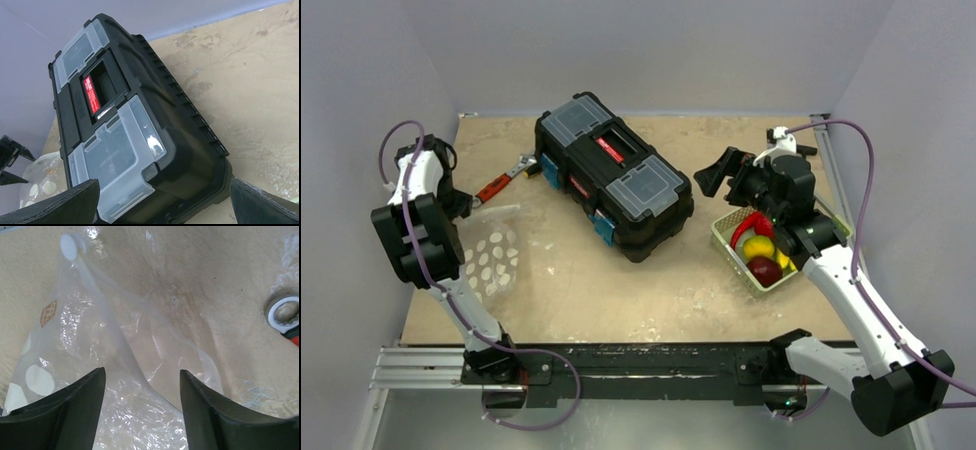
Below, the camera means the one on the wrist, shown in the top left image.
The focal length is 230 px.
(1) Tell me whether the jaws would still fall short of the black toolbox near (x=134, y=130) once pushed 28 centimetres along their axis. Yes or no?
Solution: no
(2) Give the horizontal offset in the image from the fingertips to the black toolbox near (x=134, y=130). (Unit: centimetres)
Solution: left by 3.5 centimetres
